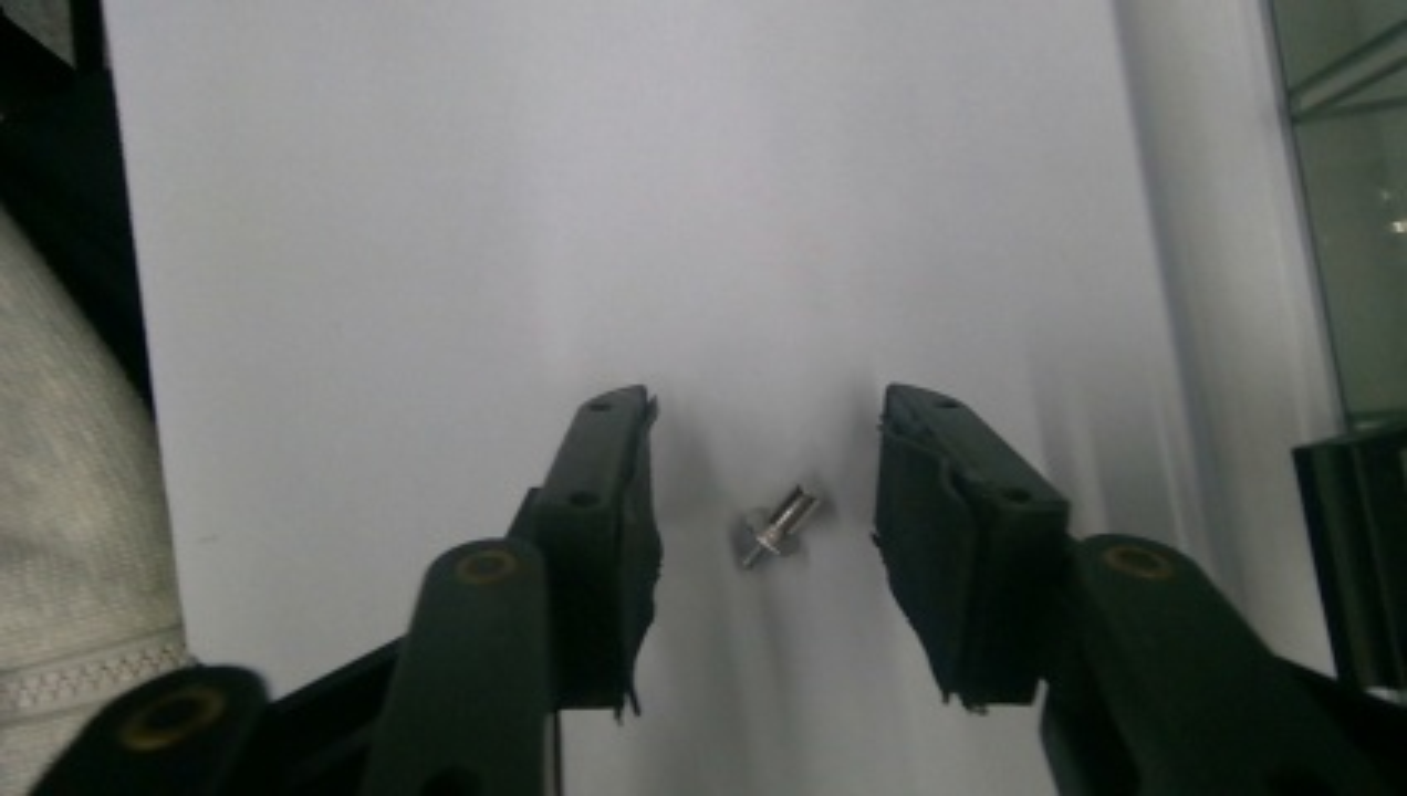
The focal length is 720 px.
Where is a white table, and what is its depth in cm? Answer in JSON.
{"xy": [499, 200], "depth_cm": 11.3}
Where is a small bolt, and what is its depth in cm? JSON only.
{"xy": [781, 525], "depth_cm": 10.3}
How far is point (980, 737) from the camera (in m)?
0.109
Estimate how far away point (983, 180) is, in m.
0.110
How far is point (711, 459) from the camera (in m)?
0.111
